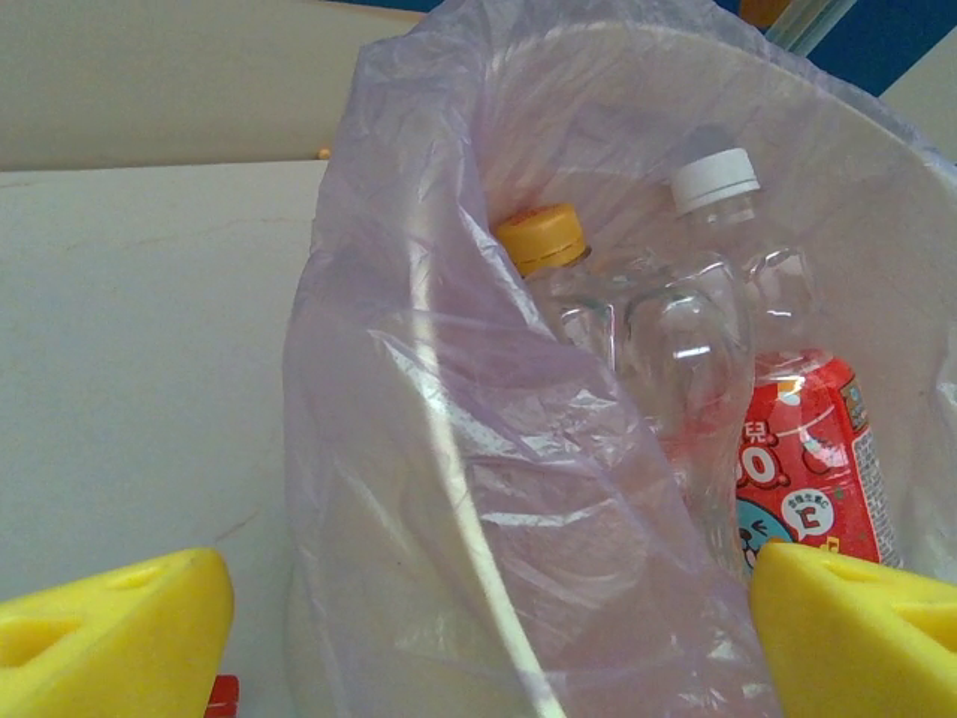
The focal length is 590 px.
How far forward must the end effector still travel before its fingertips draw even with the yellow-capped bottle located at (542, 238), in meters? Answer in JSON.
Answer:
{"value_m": 0.132}
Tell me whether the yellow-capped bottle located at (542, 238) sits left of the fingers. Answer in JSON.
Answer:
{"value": false}
